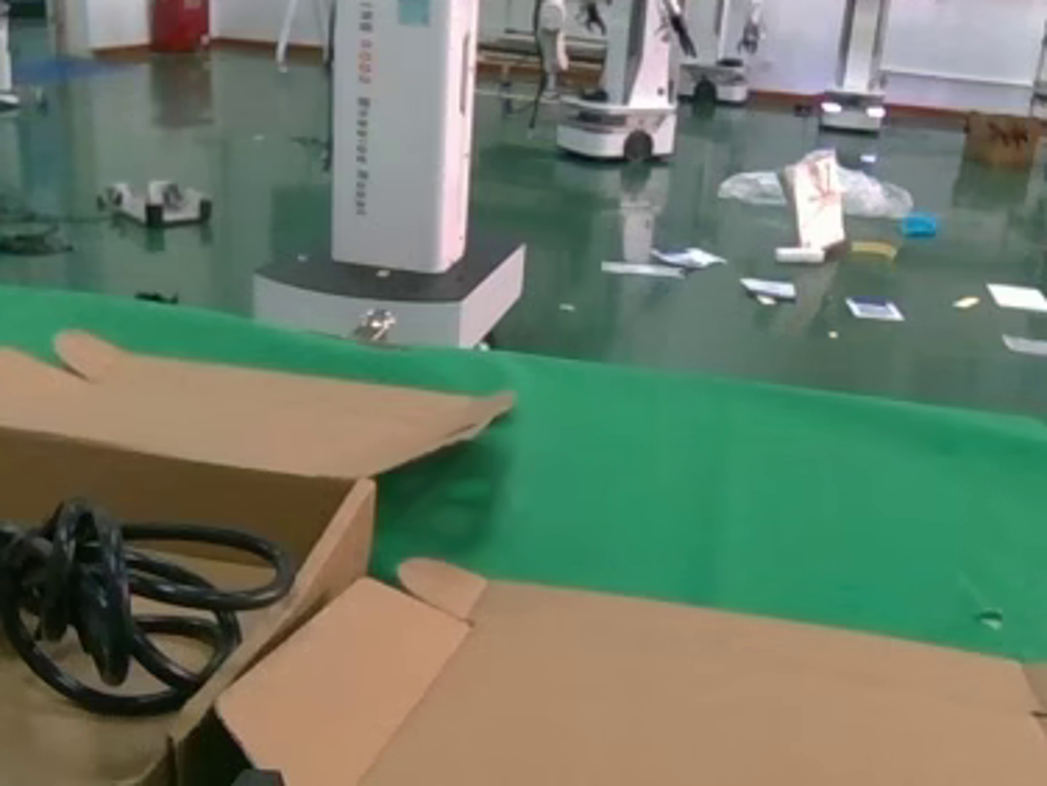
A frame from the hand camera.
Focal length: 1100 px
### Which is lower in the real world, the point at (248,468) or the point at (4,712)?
point at (4,712)

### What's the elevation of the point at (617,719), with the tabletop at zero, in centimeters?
2.7

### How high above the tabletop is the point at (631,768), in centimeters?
3.4

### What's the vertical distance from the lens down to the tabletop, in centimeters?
28.1

